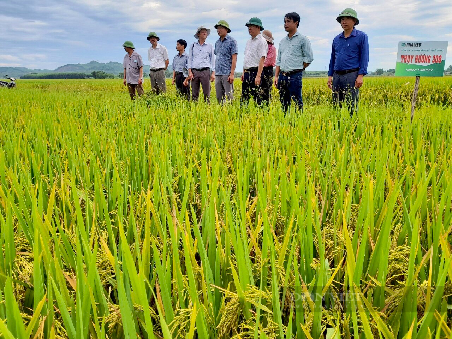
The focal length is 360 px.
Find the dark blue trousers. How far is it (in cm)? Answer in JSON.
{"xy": [345, 90], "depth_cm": 417.8}
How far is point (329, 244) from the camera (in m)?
1.548
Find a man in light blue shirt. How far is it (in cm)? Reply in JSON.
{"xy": [292, 63], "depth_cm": 433.6}
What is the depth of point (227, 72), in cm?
494.8
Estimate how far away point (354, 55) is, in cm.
404.1
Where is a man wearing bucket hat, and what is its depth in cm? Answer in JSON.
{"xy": [348, 61], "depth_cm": 407.9}
